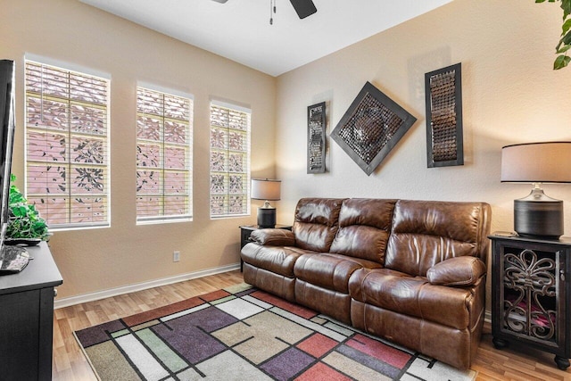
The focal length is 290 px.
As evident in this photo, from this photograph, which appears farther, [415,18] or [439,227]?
[415,18]

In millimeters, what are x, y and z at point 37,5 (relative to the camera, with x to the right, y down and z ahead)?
(-2270, -1694, 2650)

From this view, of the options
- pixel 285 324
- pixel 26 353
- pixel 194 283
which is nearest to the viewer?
pixel 26 353

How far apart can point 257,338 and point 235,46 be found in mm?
3369

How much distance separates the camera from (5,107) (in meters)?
1.14

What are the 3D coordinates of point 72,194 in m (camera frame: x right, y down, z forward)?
(-2.12, 0.04, 2.88)

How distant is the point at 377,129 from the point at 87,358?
335cm

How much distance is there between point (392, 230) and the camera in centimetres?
289

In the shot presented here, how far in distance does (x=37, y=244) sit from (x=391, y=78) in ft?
11.7

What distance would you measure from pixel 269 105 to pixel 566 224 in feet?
12.4

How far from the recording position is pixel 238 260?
4238mm

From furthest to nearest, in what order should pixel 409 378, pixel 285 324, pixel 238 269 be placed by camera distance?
pixel 238 269, pixel 285 324, pixel 409 378

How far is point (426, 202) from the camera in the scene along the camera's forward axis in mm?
2752

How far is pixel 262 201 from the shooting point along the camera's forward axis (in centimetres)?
460

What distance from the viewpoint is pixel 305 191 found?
4234mm

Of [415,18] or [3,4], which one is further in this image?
[415,18]

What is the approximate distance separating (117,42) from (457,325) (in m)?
4.00

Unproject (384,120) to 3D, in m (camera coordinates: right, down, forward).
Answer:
(1.14, -0.79, 3.30)

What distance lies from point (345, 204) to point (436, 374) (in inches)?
71.7

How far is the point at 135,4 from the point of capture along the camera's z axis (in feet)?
9.43

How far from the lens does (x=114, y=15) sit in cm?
307

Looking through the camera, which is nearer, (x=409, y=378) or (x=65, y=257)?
(x=409, y=378)

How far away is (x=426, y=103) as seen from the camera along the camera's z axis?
3004mm
